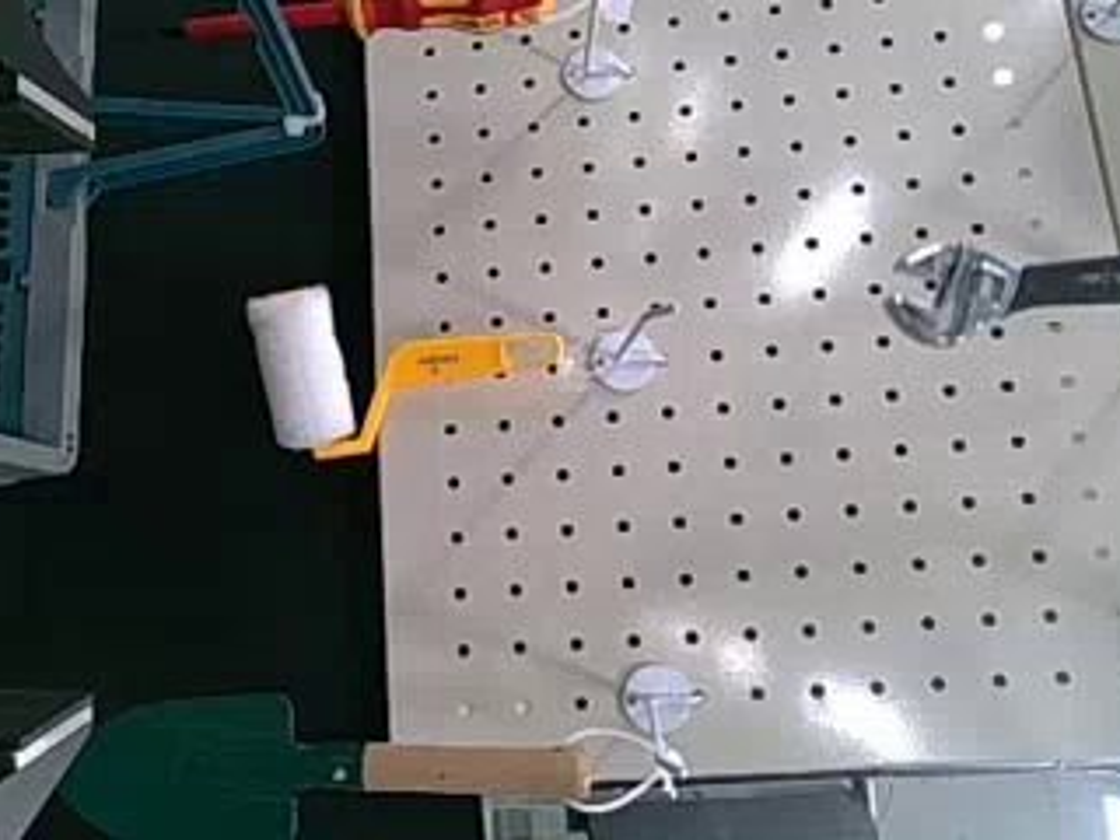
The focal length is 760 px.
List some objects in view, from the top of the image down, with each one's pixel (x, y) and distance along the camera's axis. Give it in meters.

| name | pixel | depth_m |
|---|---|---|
| white wall hook | [617, 358] | 0.395 |
| yellow paint roller | [302, 369] | 0.379 |

